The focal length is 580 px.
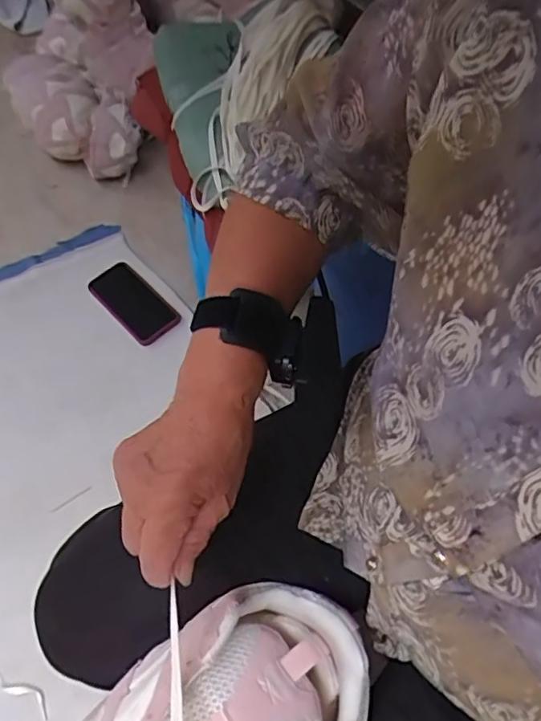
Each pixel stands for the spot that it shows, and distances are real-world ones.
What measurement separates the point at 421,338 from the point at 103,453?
70.5 centimetres

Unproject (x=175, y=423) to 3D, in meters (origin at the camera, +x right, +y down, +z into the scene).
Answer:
(-0.057, 0.038, 0.347)

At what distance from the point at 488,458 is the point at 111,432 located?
0.762 m

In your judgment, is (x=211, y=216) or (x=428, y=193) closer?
(x=428, y=193)

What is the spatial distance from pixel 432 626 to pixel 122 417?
2.323 feet

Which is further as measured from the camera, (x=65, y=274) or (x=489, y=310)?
(x=65, y=274)

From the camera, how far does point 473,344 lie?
10.06 inches

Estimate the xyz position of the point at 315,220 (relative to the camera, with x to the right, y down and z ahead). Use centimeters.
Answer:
(2.8, -8.8, 36.2)

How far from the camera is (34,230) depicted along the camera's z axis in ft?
3.902

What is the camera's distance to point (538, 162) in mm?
225

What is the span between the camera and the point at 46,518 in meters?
0.812

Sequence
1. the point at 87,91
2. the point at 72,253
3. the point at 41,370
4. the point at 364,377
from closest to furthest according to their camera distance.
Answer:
the point at 364,377 < the point at 41,370 < the point at 72,253 < the point at 87,91

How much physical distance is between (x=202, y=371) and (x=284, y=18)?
64.0 cm

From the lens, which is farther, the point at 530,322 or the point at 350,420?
the point at 350,420

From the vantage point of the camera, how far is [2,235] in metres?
1.144

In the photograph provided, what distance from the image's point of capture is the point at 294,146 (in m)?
0.341

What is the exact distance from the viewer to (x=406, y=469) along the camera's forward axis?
0.286m

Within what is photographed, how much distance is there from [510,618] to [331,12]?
1158 mm

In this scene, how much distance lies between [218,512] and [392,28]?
0.280 meters

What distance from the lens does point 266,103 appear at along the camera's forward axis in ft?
2.359

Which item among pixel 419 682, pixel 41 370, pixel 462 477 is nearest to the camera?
pixel 462 477

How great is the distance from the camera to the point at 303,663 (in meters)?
0.360

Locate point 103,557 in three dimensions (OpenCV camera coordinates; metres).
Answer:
(-0.126, 0.148, 0.435)
